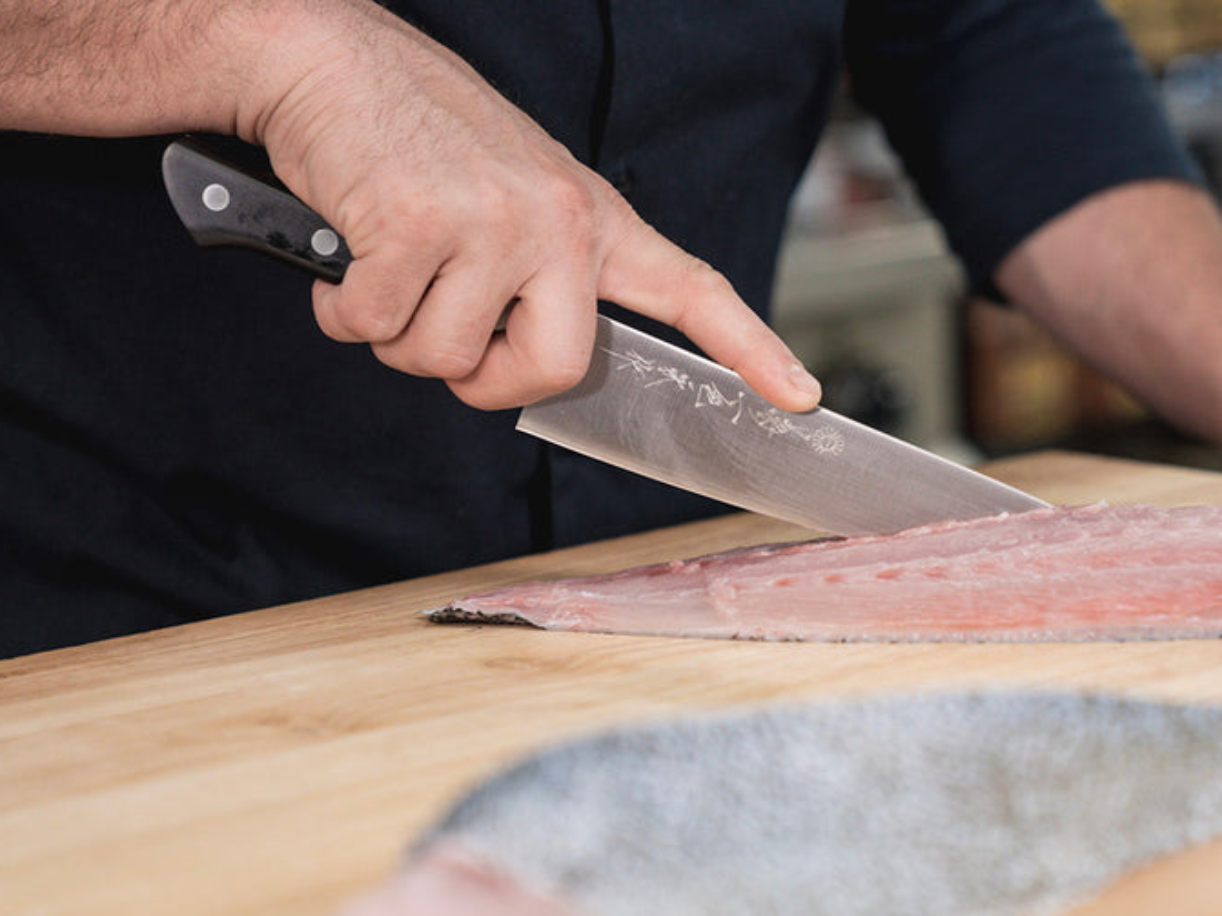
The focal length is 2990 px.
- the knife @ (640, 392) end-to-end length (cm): 30
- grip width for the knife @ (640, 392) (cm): 4
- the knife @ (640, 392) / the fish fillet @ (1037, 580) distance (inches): 6
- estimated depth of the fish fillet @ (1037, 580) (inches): 35
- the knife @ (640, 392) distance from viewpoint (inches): 37
